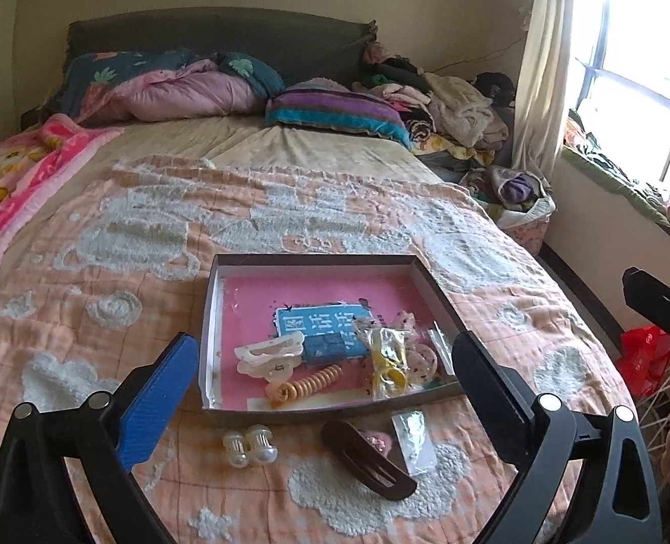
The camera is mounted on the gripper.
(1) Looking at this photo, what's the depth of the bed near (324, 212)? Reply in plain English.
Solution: About 0.618 metres.
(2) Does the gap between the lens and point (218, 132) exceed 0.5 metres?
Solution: yes
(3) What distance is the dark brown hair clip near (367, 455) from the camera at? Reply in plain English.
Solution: About 0.238 metres from the camera.
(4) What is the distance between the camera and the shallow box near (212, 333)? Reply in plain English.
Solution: The camera is 0.329 metres from the shallow box near (212, 333).
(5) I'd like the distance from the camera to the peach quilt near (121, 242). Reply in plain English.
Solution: Approximately 0.415 metres.
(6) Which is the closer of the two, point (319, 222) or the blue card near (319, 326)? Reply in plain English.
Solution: That's the blue card near (319, 326).
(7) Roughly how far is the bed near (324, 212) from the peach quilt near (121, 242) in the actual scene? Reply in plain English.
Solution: My estimate is 0.387 metres.
